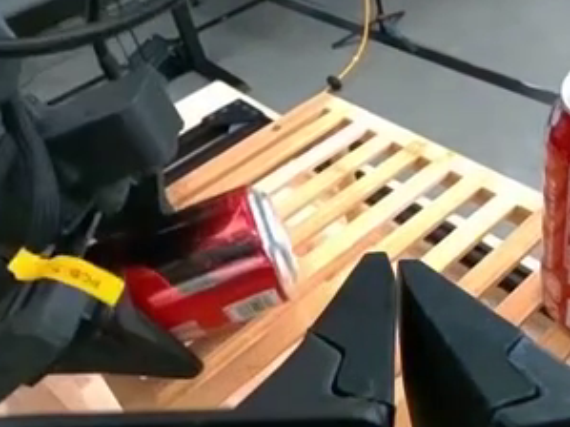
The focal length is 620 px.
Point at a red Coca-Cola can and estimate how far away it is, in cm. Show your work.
Location: (208, 269)
Endpoints: (177, 212), (225, 327)
Span in the image = √((225 − 177)² + (327 − 212)²) = 125 px
True span ≈ 6.5 cm
Distance = focal length × true span / span in the image = 620 × 6.5 / 125 = 32.2 cm
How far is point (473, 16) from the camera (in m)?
2.746
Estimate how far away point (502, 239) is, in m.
0.371
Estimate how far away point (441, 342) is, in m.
0.075
